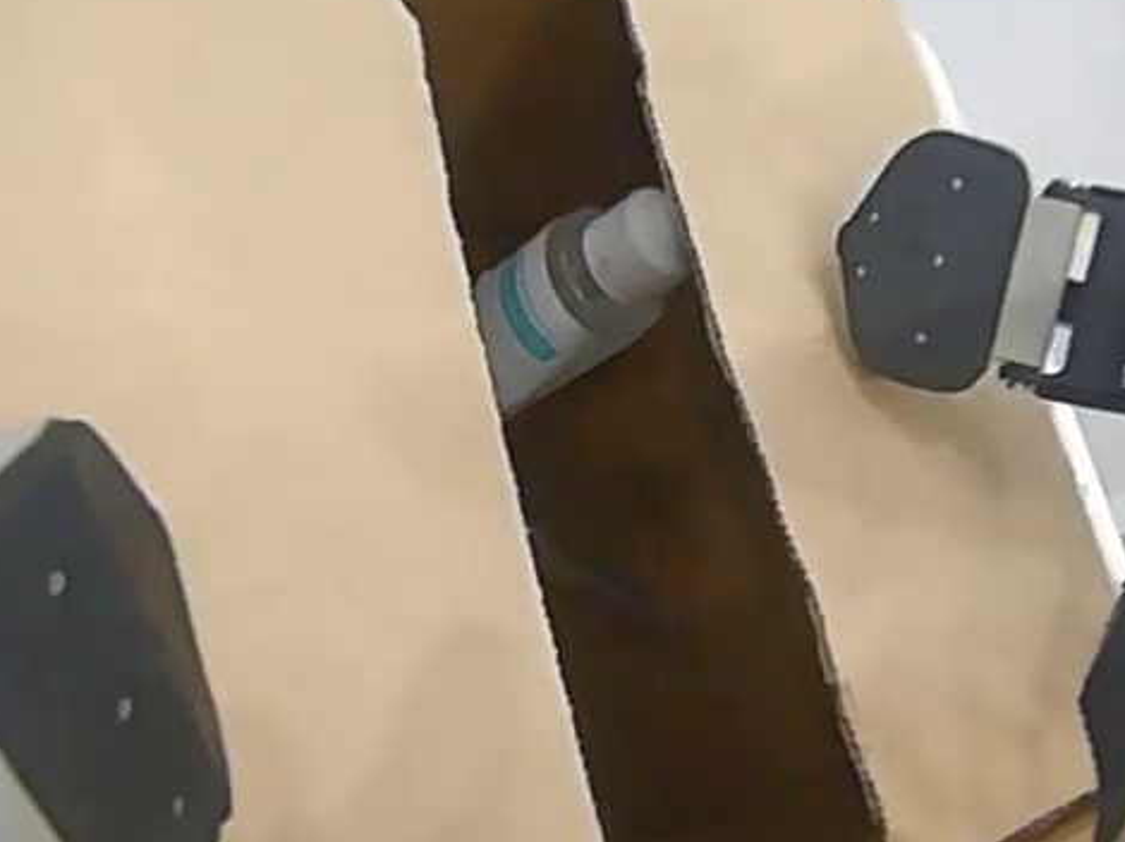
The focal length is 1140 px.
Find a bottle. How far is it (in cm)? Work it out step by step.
Location: (592, 281)
Edge pixels: (540, 232), (614, 352)
Span in pixels = √((614 − 540)² + (352 − 232)²) = 141 px
Actual span ≈ 3.7 cm
Depth = focal length × actual span / span in pixels = 1140 × 3.7 / 141 = 29.9 cm
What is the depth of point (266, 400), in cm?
16.5
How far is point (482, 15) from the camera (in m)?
0.304
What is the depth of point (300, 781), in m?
0.152
